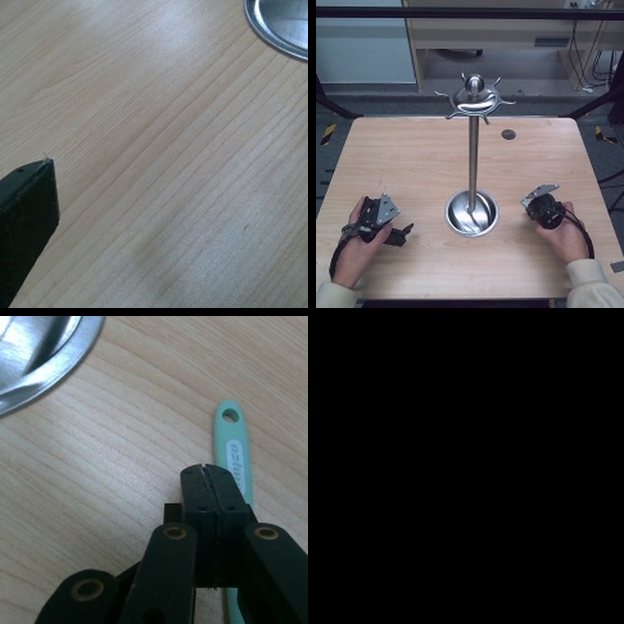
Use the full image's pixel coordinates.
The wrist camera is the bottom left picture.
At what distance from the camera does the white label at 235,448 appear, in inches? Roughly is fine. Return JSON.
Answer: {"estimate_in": 5}
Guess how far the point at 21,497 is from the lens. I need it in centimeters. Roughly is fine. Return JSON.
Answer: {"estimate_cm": 12}
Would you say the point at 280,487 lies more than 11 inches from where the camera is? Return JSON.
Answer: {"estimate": false}
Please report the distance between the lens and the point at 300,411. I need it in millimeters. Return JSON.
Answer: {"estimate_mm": 132}
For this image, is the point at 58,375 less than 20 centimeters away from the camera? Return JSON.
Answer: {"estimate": true}
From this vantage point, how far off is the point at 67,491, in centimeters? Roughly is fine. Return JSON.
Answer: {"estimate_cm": 12}
